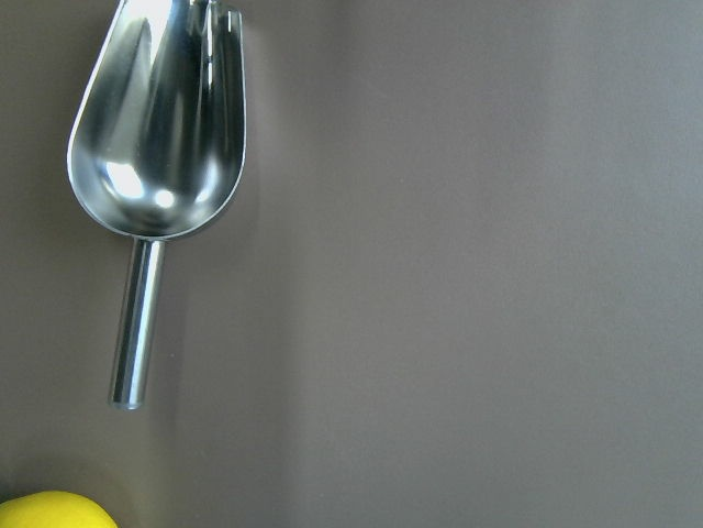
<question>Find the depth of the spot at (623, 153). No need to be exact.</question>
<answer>12 inches.</answer>
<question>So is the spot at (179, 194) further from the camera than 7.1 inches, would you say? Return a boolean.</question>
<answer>True</answer>
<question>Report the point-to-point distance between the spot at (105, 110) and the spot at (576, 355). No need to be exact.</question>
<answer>12 inches.</answer>
